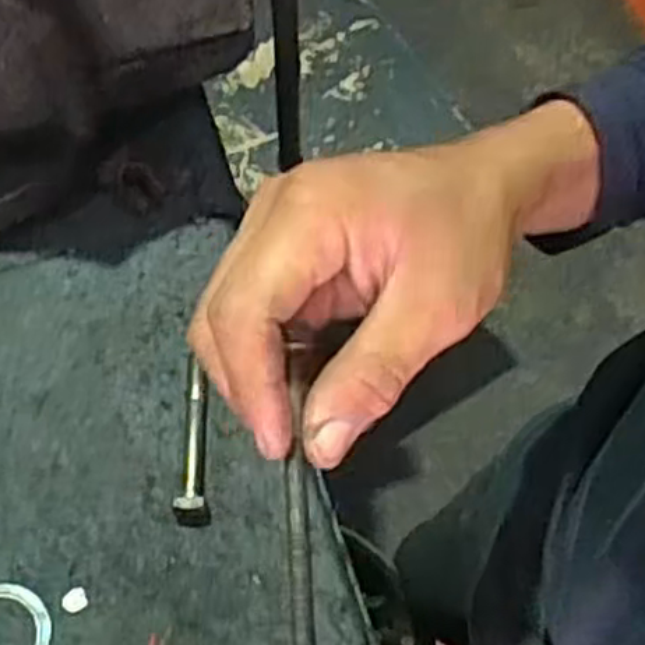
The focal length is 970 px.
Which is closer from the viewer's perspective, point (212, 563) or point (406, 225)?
point (406, 225)

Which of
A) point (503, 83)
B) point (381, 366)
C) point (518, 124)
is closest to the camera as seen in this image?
point (381, 366)

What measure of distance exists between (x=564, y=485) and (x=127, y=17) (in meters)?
0.431

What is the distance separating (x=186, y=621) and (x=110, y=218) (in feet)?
0.985

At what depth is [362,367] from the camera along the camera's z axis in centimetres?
30.7

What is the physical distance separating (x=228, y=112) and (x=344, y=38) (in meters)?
0.176

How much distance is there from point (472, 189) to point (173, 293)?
387 millimetres

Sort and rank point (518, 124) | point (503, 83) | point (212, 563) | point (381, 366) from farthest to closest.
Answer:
point (503, 83) > point (212, 563) > point (518, 124) > point (381, 366)

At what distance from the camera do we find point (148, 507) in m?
0.632

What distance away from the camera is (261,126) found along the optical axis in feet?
3.865

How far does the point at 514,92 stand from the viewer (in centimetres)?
185.1

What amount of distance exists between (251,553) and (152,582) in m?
0.065

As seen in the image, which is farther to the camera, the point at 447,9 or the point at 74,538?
the point at 447,9

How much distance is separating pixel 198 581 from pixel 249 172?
2.030ft

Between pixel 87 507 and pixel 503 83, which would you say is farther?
pixel 503 83

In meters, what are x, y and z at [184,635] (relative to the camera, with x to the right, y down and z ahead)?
(-0.086, 0.195, 0.598)

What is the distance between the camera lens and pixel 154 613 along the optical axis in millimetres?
604

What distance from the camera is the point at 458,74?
72.09 inches

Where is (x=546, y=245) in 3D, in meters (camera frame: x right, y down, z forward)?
(0.097, -0.033, 0.418)

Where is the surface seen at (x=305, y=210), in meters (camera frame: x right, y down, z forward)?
(-0.005, -0.034, 0.298)

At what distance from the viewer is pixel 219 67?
0.752 meters

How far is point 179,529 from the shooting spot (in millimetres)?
625

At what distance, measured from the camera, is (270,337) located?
0.963 feet
